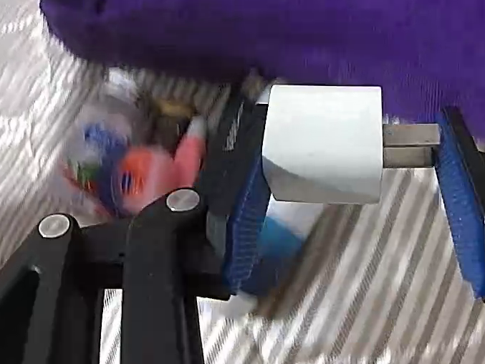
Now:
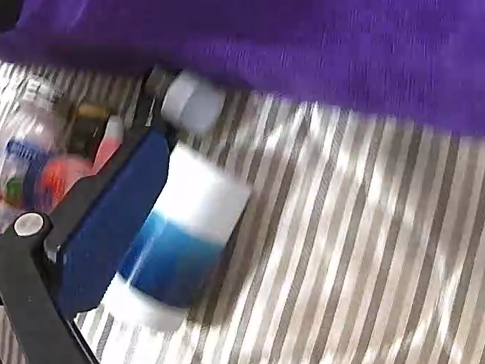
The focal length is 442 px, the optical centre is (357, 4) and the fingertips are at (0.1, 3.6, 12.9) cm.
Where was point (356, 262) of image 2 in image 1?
[425, 262]
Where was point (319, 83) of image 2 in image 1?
[408, 92]
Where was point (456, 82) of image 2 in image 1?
out of view
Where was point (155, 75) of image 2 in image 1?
[251, 80]
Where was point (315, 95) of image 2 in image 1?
[401, 106]
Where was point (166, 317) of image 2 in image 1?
[235, 303]
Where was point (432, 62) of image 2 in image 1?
out of view
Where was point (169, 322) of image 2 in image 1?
[232, 313]
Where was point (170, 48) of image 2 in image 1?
[259, 56]
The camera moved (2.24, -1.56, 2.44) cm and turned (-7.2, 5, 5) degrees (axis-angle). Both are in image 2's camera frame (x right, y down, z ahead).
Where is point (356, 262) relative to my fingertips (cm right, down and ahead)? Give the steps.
In image 1: (425, 262)
Lens distortion: large, but it mostly cancels out here
Without the rotation = (425, 262) rotated by (7.2, -5, -5) degrees = (401, 185)
Parallax in y = 185 − 262 = -77 px
Pixels from centre = 185 − 4 = 181 px
Depth = (focal length × move down − pixels from centre × move ahead) ÷ parallax = (442 × (-1.56) − 181 × 2.44) ÷ (-77) = (-689.52 − 441.64) ÷ (-77) = -1131.16 ÷ (-77) = 14.7 cm
Right of the camera ≈ -0.1 cm
Down from the camera ≈ 9.8 cm
Offset = (right, down, depth) − fingertips = (-0.1, 9.8, 14.7) − (0.1, 3.6, 12.9) = (-0.2, 6.2, 1.8) cm
Between the fingers? no
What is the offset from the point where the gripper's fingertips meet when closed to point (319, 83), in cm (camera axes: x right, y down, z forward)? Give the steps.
In image 1: (408, 92)
Lens distortion: small
Without the rotation = (408, 92) rotated by (7.2, -5, -5) degrees = (374, 32)
Parallax in x = 374 − 319 = 55 px
Pixels from centre = 374 − 357 = 17 px
Depth = (focal length × move right − pixels from centre × move ahead) ÷ parallax = (442 × 2.24 − 17 × 2.44) ÷ 55 = (990.08 − 41.48) ÷ 55 = 948.6 ÷ 55 = 17.2 cm
Right of the camera = (x − centre x) × depth ÷ focal length = (319 − 357) × 17.2 ÷ 442 = -1.5 cm
Down from the camera = (y − centre y) × depth ÷ focal length = (83 − 4) × 17.2 ÷ 442 = 3.1 cm
Offset = (right, down, depth) − fingertips = (-1.5, 3.1, 17.2) − (0.1, 3.6, 12.9) = (-1.6, -0.5, 4.3) cm
Between the fingers? no
